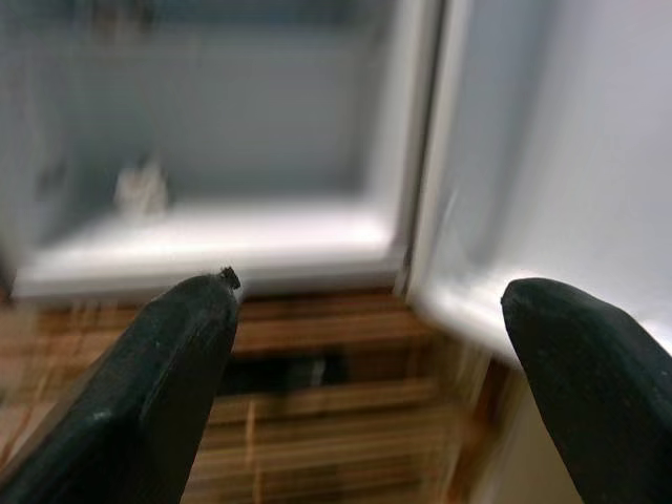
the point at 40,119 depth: 42.0 cm
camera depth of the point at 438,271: 30.2 cm
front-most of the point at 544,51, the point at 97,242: the point at 544,51
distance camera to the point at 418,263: 30.4 cm
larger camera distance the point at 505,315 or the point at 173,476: the point at 505,315
